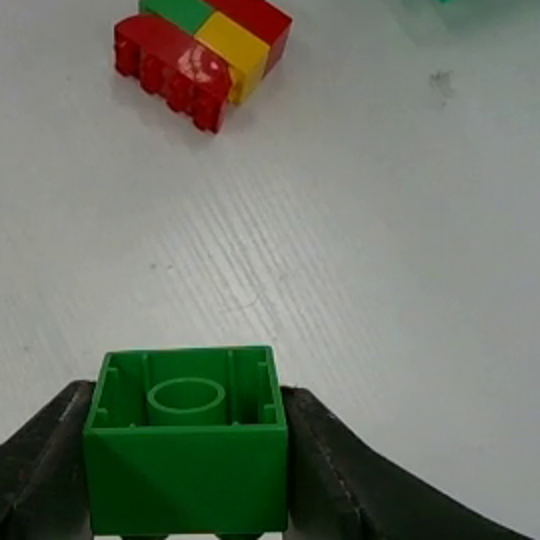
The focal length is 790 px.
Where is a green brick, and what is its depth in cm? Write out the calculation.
Position in the image: (187, 425)
Edge pixels: (85, 443), (287, 443)
Size in pixels = 287 - 85 = 202 px
True size: about 3.1 cm
Depth = focal length * true size / size in pixels = 790 * 3.1 / 202 = 12.1 cm
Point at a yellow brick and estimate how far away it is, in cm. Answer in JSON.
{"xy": [245, 53], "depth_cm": 36.3}
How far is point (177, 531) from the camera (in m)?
0.126
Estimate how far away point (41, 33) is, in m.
0.395
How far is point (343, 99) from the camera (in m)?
0.396
